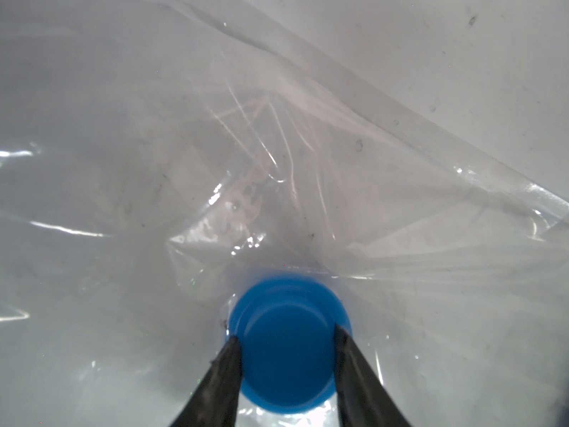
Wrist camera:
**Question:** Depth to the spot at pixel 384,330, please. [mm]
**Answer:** 116

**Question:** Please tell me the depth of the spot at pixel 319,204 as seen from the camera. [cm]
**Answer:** 11.3

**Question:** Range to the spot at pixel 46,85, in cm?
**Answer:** 9.9

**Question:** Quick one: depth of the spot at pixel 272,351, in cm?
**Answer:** 8.8

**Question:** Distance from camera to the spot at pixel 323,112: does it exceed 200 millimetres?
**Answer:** Nope

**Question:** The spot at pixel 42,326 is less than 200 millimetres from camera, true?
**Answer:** Yep

